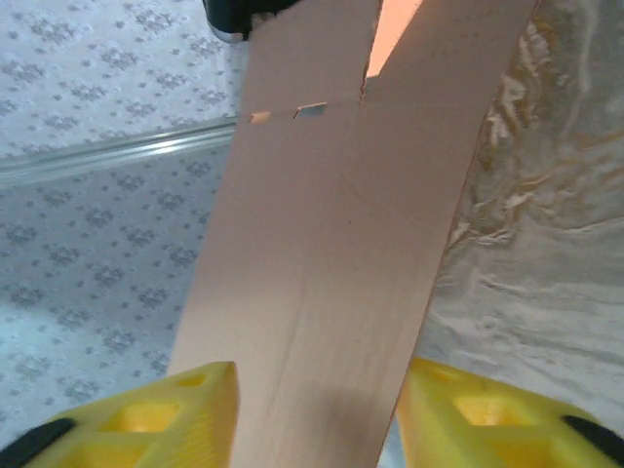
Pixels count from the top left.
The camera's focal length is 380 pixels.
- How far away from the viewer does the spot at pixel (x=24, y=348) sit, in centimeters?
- 60 centimeters
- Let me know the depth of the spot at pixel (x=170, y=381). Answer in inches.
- 3 inches
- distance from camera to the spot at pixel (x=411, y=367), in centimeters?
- 8 centimeters
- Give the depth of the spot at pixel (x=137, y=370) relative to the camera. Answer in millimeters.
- 614 millimeters
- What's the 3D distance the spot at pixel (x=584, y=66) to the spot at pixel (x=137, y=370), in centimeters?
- 68 centimeters
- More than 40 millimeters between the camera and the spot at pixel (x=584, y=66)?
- yes
